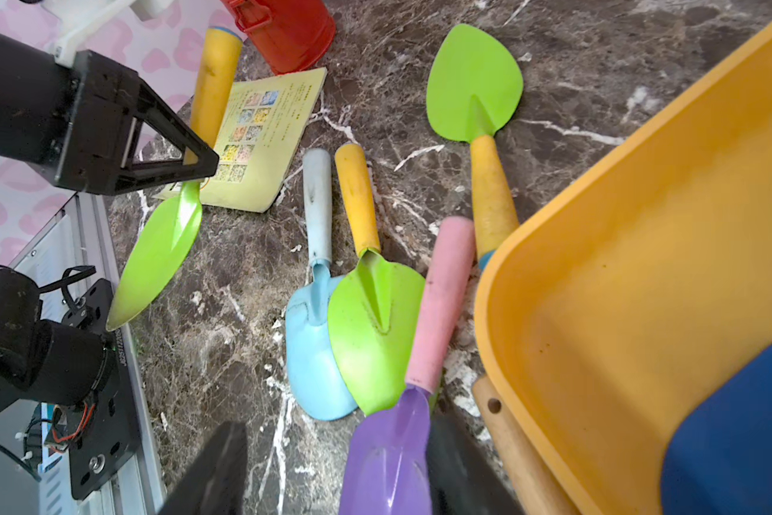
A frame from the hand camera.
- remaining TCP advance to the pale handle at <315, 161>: 0.263 m
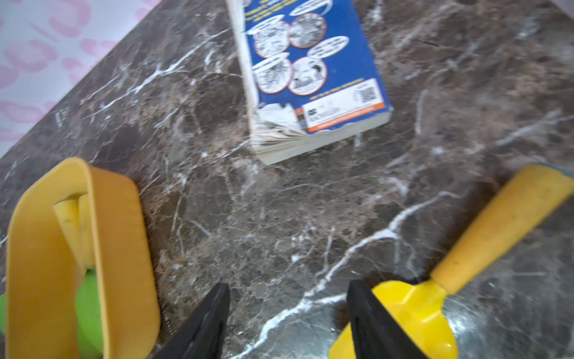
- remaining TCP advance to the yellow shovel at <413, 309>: 0.039 m
